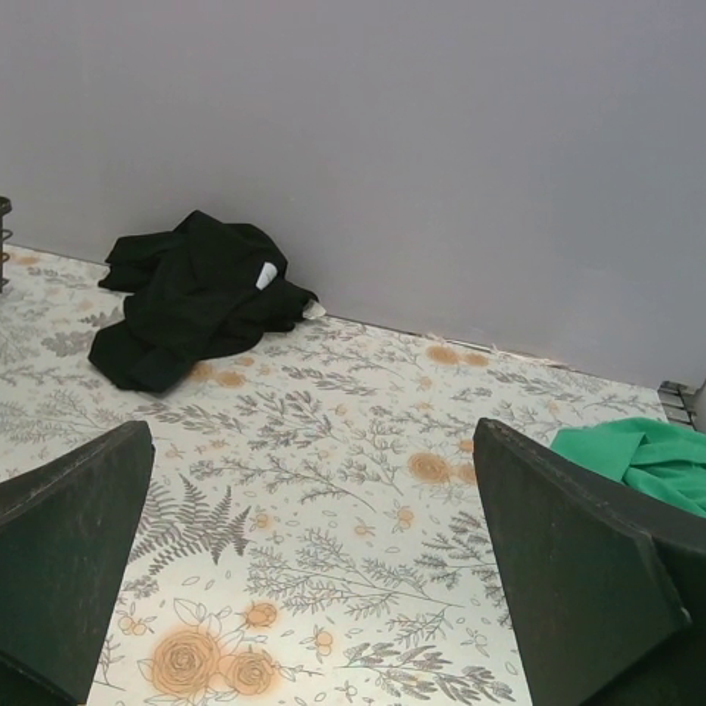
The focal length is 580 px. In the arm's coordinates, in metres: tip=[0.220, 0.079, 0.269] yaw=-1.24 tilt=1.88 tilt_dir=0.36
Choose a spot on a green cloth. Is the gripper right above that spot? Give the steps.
Green cloth: pixel (703, 474)
Going straight down, the gripper lands: below the picture
Gap right in the picture ≈ 0.305 m
Gap up in the picture ≈ 0.200 m
Picture right, in the arm's axes = (cos(yaw), sin(yaw)) = (cos(-1.24), sin(-1.24)) = (0.325, -0.946)
Picture up, in the arm's axes = (-sin(yaw), cos(yaw)) = (0.946, 0.325)
Move = gap right × picture right + gap up × picture up = 0.305 × (0.325, -0.946) + 0.200 × (0.946, 0.325) = (0.288, -0.224) m
Target = tip + move = (0.220, 0.079) + (0.288, -0.224) = (0.508, -0.145) m
Distance to move = √(0.288² + (-0.224)²) = 0.365 m
Lined up (within 0.02 m)? 0.365 ≥ 0.02, so no
